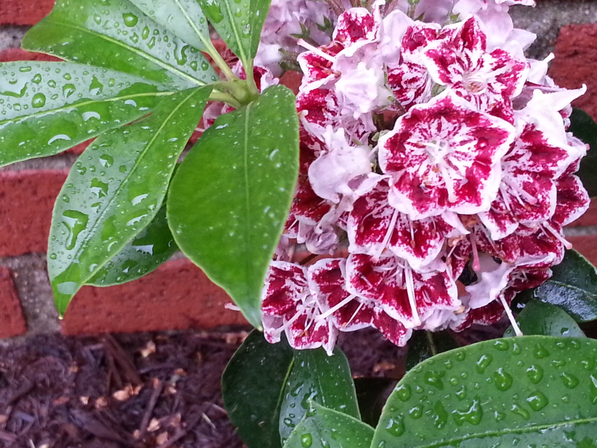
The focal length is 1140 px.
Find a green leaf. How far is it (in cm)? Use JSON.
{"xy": [541, 427], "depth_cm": 22.1}
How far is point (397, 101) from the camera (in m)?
0.237
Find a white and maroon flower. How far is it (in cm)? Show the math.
Location: (444, 157)
Endpoints: (391, 183), (512, 126)
Size in pixels = √((512 - 391)² + (183 - 126)²) = 134 px
Real size ≈ 2.6 cm
Depth = focal length · real size / size in pixels = 1140 · 2.6 / 134 = 22.1 cm
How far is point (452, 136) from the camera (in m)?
0.226
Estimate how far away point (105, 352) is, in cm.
47.8
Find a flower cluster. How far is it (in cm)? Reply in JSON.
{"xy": [409, 128], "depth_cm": 22.7}
